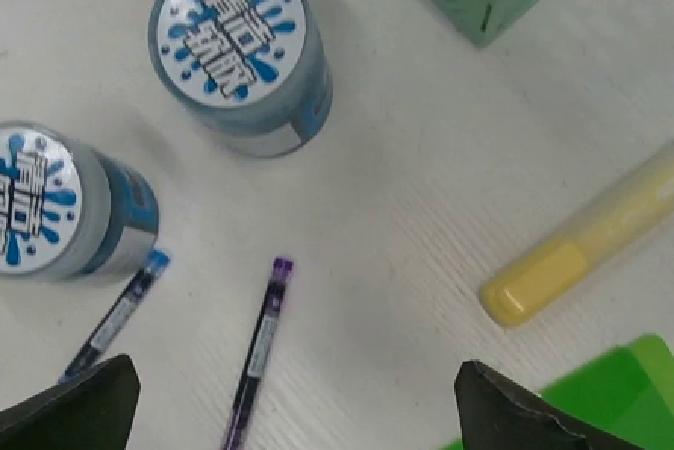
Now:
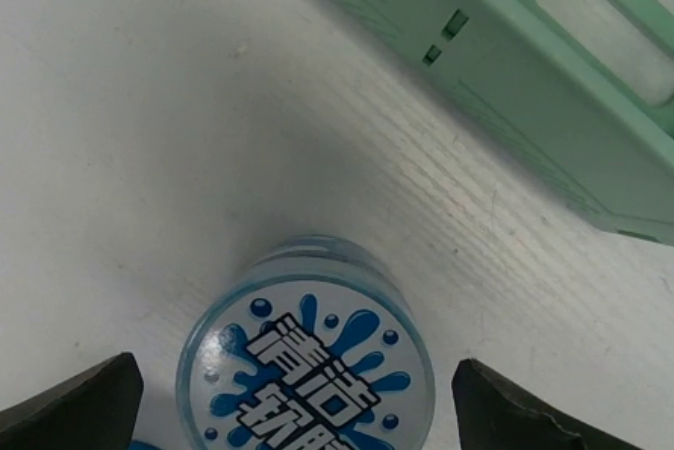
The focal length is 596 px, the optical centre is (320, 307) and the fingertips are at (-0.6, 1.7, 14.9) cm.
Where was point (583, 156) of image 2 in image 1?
out of view
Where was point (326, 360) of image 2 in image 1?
[246, 8]
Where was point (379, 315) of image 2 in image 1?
out of view
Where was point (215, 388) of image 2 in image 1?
[174, 19]
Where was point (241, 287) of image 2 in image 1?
out of view
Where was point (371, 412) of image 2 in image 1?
[268, 46]
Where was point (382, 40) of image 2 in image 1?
out of view
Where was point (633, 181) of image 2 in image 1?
out of view
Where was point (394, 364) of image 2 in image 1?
[287, 14]
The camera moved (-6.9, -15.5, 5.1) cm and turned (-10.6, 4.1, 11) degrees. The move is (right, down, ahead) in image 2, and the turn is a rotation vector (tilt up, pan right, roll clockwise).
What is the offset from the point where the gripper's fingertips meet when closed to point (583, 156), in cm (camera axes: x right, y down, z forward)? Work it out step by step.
In image 1: out of view, so can't triangulate
Depth by eye ≈ 14.5 cm
Right of the camera = (x − centre x) × depth / focal length = (583 − 320) × 14.5 / 596 = 6.4 cm
Down from the camera = (y − centre y) × depth / focal length = (156 − 307) × 14.5 / 596 = -3.7 cm
Offset = (right, down, depth) − fingertips = (6.4, -3.7, 14.5) − (-0.6, 1.7, 14.9) = (7.0, -5.4, -0.4) cm
If I closed now, would that point be between the fingertips? no
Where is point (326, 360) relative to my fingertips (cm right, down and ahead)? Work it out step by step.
In image 1: (246, 8)
Lens distortion: small
With the camera's turn undone = (246, 8) rotated by (10.6, -4.1, -11) degrees = (115, -124)
Parallax in y = -124 − 360 = -484 px
Pixels from centre = -124 − 307 = -431 px
Depth = (focal length × move down − pixels from centre × move ahead) / parallax = (596 × (-15.5) − (-431) × 5.1) / (-484) = (-9238 − (-2198.1)) / (-484) = -7039.9 / (-484) = 14.5 cm
Right of the camera = (x − centre x) × depth / focal length = (326 − 320) × 14.5 / 596 = 0.1 cm
Down from the camera = (y − centre y) × depth / focal length = (360 − 307) × 14.5 / 596 = 1.3 cm
Offset = (right, down, depth) − fingertips = (0.1, 1.3, 14.5) − (-0.6, 1.7, 14.9) = (0.7, -0.4, -0.4) cm
If I closed now, would that point be between the fingertips? yes
